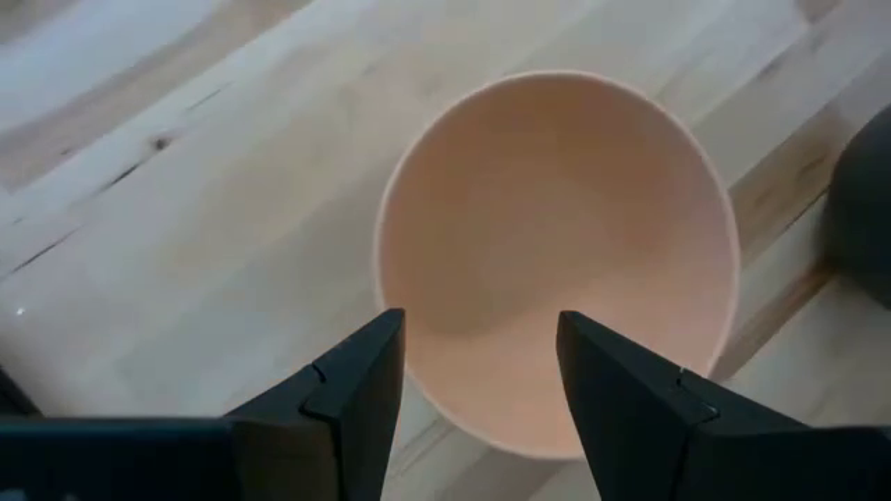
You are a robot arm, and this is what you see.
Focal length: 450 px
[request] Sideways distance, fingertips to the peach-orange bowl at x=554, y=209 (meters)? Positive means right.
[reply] 0.045
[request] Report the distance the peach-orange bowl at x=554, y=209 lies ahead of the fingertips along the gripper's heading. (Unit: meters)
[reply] 0.136
